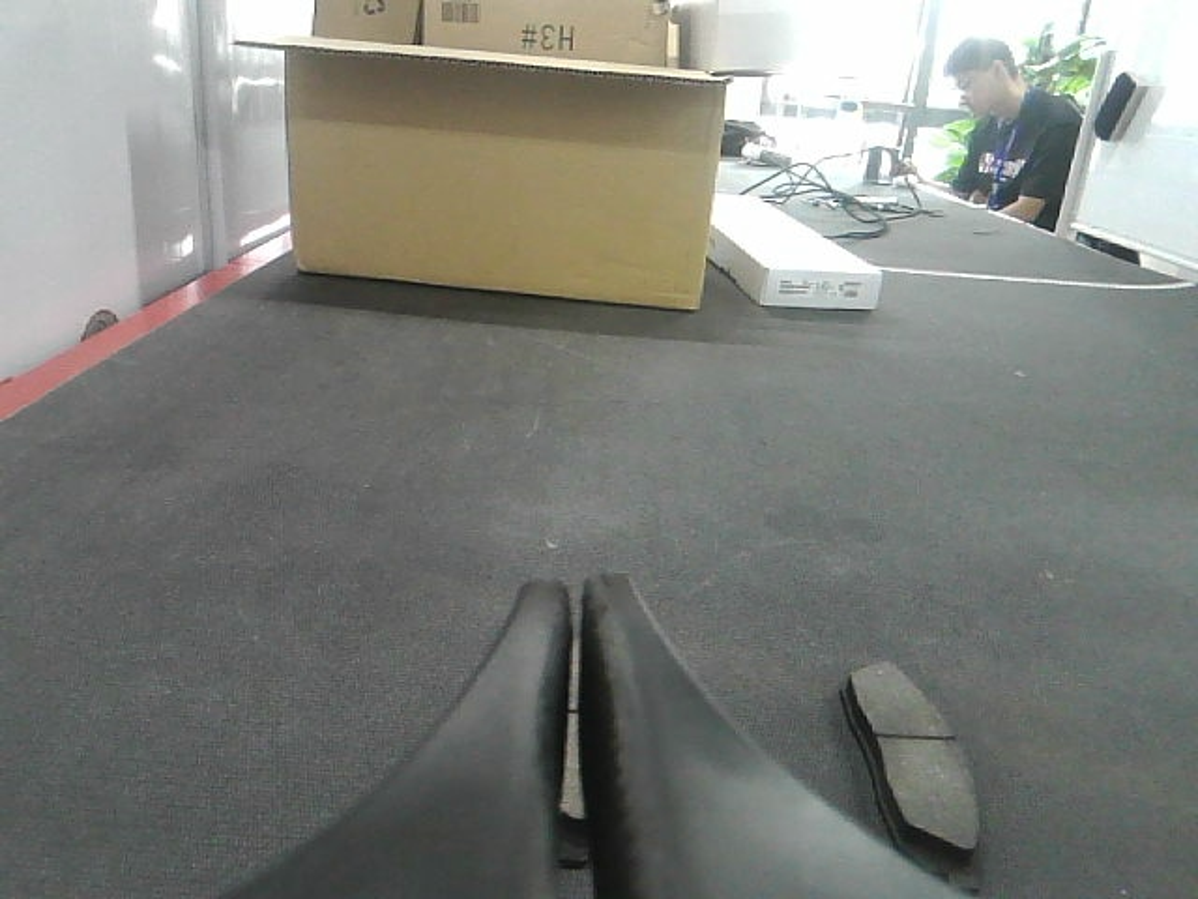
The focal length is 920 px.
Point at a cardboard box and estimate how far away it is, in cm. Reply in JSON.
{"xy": [452, 167], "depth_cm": 98.2}
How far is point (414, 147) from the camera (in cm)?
97.7
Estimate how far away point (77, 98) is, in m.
0.79
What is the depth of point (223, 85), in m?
1.10
